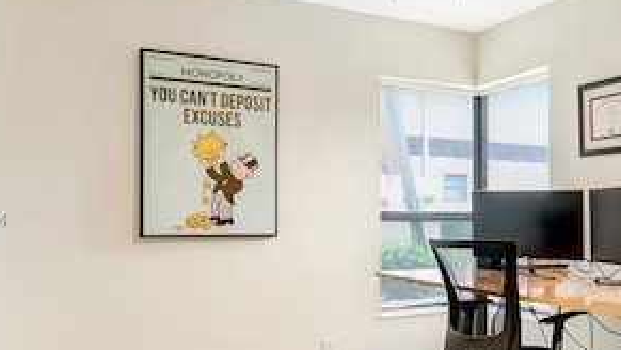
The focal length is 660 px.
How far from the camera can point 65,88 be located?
3.65m

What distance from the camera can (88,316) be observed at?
3.63 m

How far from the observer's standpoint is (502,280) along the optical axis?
2818mm

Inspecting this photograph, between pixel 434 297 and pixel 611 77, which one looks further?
pixel 434 297

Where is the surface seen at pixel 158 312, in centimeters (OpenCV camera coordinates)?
(-81, 76, 375)

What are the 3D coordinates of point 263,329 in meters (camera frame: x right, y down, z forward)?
(-0.26, 0.92, 3.95)

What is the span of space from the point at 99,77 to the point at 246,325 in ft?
5.15

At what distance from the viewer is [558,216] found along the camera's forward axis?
11.1 ft

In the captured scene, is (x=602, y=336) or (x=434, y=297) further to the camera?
(x=434, y=297)

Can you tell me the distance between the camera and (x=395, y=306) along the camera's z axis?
4.39 meters

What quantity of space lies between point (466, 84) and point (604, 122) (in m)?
1.30

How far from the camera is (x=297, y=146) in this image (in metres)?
4.11

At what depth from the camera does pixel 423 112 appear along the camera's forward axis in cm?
460

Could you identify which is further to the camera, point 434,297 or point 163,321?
point 434,297

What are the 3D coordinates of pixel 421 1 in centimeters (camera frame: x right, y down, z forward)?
(69, -106, 405)

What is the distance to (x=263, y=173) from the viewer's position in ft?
13.1

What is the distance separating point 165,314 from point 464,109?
2.46 m

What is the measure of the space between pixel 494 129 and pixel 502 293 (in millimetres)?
2264

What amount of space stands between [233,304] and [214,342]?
0.78 feet

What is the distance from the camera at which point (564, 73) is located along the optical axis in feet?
12.5

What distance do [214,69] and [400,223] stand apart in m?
1.56
